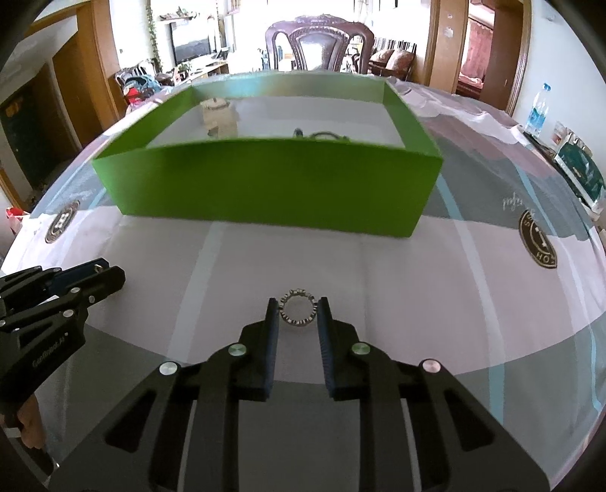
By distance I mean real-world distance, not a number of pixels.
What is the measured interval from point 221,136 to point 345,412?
0.277m

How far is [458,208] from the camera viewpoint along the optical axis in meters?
0.186

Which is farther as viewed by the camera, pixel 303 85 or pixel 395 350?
pixel 303 85

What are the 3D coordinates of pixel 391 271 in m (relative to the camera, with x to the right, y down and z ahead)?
(0.062, 0.017, 0.148)

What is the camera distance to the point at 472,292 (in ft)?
0.438

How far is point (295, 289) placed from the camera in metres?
0.143

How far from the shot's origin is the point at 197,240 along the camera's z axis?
6.65 inches

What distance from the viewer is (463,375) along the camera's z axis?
100mm

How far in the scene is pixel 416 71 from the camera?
1.566 metres

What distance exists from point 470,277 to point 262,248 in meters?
0.159

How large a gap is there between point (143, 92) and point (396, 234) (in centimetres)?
315.6

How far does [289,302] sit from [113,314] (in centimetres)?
13.5

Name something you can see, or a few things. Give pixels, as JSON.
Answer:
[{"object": "silver studded ring", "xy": [298, 307]}, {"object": "water bottle", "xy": [538, 110]}]

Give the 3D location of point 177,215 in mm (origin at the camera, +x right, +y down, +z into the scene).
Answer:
(-104, -26, 180)

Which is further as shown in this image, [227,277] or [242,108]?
[242,108]

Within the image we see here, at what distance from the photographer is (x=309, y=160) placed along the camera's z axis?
12.4cm

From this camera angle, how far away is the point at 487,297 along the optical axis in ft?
0.425

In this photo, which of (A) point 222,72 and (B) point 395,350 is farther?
(A) point 222,72
